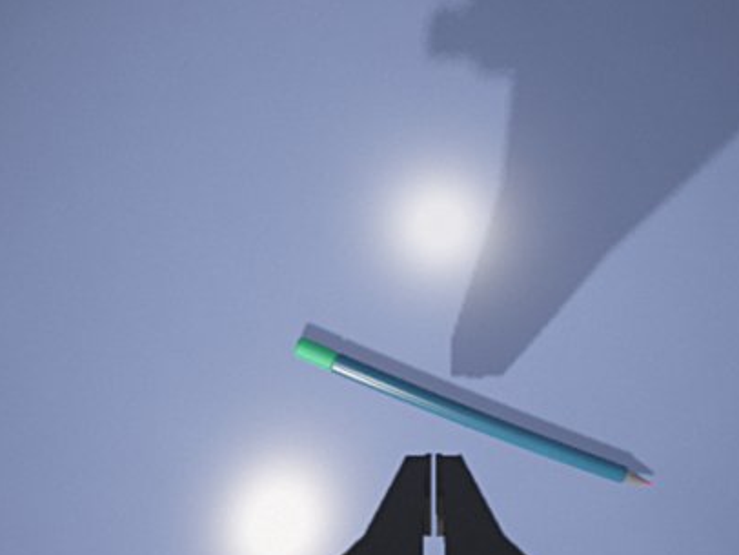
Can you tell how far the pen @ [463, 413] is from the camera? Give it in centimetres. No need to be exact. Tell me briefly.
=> 19 cm.
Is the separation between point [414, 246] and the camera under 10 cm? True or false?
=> false
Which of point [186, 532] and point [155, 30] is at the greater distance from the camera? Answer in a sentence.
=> Point [186, 532], it's more distant.
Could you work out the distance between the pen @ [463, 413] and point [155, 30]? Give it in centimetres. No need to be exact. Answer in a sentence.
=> The distance is about 18 cm.
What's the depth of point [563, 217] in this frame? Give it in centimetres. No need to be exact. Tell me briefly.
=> Roughly 18 cm from the viewpoint.
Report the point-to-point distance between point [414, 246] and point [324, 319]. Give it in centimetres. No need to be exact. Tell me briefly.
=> approx 4 cm
